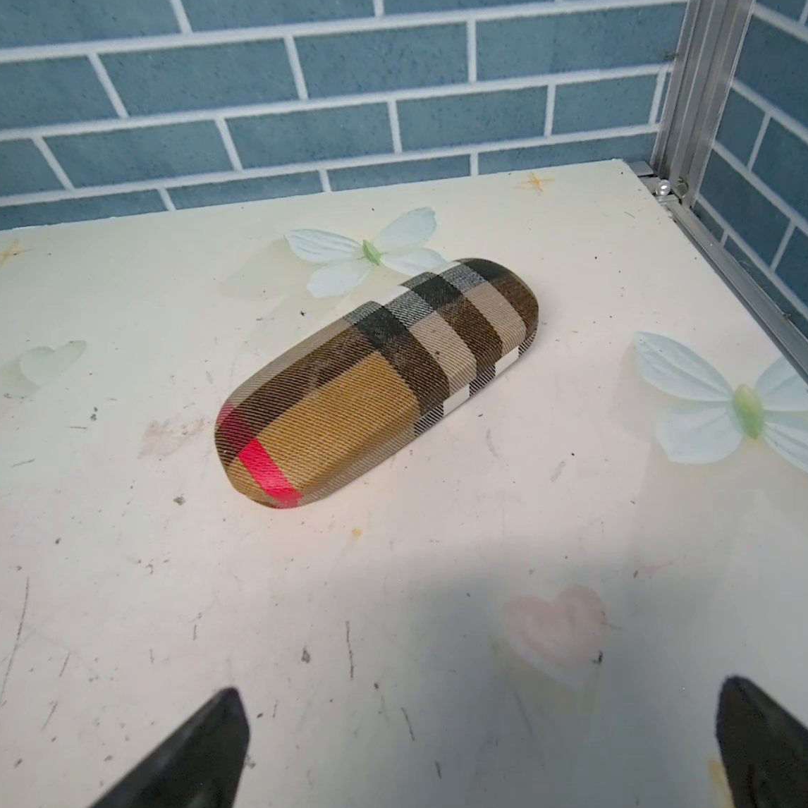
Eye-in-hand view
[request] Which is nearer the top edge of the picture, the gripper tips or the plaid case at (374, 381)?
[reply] The plaid case at (374, 381)
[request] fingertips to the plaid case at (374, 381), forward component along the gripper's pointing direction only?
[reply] 12.6 centimeters
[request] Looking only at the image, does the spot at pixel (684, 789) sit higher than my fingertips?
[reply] No
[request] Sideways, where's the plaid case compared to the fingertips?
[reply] Left: 4.0 centimeters
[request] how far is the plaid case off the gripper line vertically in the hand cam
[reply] Up: 1.6 centimeters
